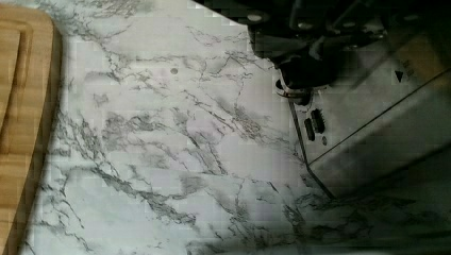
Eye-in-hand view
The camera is 0.255 m above the counter.
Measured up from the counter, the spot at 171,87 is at 0.000 m.
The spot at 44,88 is 0.018 m above the counter.
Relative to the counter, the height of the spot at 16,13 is 0.019 m.
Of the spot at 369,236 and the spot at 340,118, the spot at 369,236 is lower.
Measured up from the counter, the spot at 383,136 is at 0.113 m.
